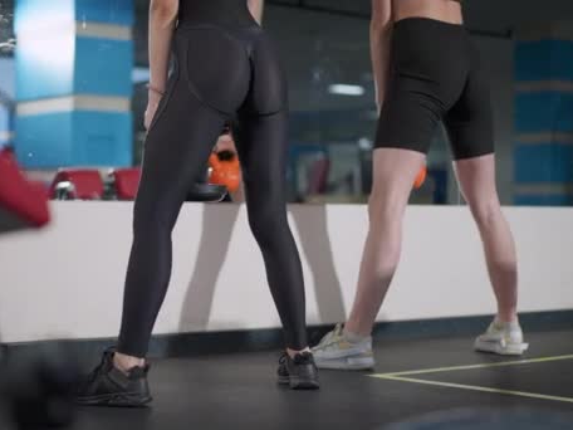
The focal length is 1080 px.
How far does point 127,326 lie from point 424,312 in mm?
1917

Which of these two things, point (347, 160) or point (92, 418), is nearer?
point (92, 418)

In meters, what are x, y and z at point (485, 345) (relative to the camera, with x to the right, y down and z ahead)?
(0.64, 0.42, 3.47)

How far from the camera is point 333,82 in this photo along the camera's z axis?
12668 millimetres

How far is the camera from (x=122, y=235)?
319 centimetres

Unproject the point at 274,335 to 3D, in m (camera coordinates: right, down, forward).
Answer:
(-0.04, 0.40, 3.57)

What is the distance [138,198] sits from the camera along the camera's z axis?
234 centimetres

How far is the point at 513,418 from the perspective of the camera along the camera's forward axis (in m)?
1.01

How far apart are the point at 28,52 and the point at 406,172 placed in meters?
1.56

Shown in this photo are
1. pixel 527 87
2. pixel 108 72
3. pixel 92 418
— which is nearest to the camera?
pixel 92 418

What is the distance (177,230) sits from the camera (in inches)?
130

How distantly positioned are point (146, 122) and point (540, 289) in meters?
2.41

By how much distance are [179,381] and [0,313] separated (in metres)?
0.54

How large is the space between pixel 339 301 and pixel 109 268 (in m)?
0.94

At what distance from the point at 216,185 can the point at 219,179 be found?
0.49 metres

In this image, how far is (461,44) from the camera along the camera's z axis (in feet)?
10.0

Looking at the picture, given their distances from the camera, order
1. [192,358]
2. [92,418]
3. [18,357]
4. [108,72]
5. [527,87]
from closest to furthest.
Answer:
[18,357] → [92,418] → [192,358] → [108,72] → [527,87]

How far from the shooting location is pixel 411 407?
233 cm

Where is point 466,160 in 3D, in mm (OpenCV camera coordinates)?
(535, -162, 3205)

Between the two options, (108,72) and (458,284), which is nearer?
(458,284)

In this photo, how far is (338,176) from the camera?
1561cm

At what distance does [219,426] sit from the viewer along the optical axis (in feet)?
6.82

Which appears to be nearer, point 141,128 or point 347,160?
point 141,128
